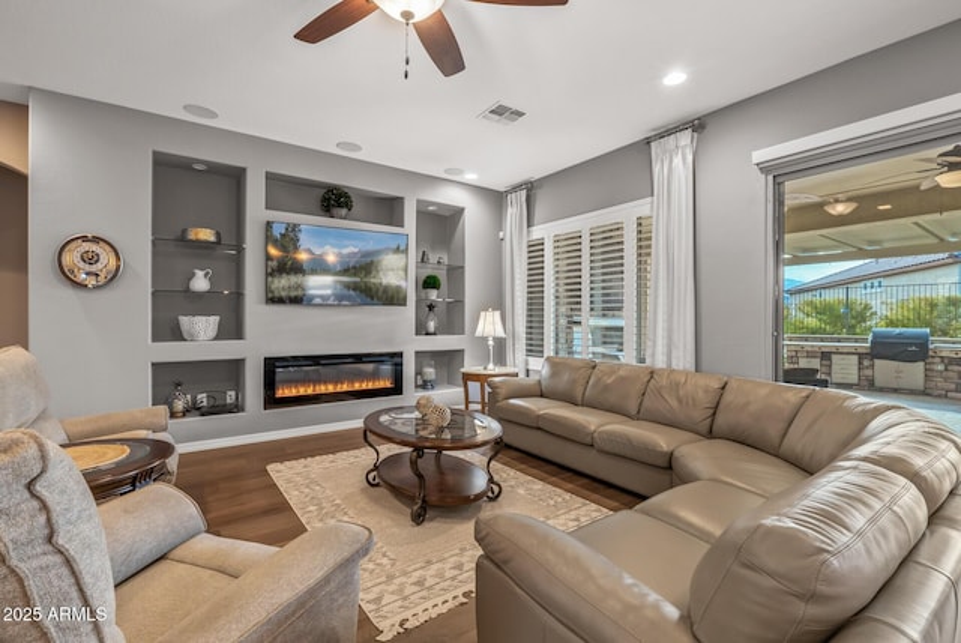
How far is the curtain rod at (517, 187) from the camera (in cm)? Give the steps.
Edges: (504, 191), (533, 185)
Real size ≈ 38.2 cm
Size in the image = √((533 - 504)² + (191 - 185)²) = 30 px
Focal length ≈ 440 px
Depth = focal length × real size / size in the image = 440 × 38.2 / 30 = 560.3 cm
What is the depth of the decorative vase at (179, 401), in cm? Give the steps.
Edges: (178, 381), (179, 418)
Real size ≈ 34.5 cm
Size in the image = √((179 - 178)² + (418 - 381)²) = 37 px
Depth = focal length × real size / size in the image = 440 × 34.5 / 37 = 410.3 cm
